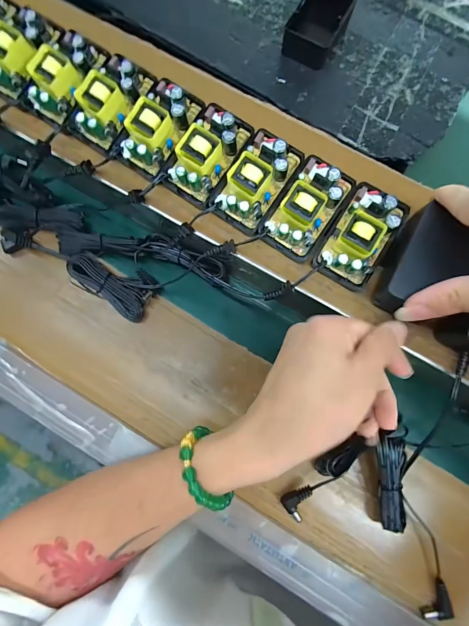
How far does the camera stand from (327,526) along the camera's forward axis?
25.7 cm

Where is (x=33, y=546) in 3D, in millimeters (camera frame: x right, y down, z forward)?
(-123, 142, 192)

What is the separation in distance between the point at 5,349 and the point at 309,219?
0.876 ft

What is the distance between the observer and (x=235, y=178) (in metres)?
0.223

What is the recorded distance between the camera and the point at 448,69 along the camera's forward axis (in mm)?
295

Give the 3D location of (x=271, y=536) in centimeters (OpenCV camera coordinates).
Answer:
(2.8, 17.1, 24.0)

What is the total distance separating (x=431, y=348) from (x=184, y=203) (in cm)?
21.7

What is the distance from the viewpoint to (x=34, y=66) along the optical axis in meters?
0.232

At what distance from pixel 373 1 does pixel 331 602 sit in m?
0.531

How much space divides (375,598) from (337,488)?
77 millimetres

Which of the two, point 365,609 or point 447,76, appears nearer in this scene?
point 365,609

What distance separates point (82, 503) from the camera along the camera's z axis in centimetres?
20.1

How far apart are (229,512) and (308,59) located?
1.309 feet

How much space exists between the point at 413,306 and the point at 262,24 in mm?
302

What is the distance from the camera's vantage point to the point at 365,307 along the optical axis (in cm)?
23.4

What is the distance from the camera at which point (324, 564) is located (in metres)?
0.236

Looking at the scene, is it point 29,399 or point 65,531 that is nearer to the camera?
point 65,531

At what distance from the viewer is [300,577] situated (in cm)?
23.4

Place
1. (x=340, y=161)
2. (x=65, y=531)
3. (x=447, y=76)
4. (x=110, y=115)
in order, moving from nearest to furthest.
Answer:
(x=65, y=531) < (x=110, y=115) < (x=340, y=161) < (x=447, y=76)

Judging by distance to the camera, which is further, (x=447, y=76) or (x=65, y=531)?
(x=447, y=76)

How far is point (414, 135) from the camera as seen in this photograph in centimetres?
28.0

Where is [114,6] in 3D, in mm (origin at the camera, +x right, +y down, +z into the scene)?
(-114, -292, 300)

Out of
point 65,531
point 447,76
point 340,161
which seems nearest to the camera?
point 65,531
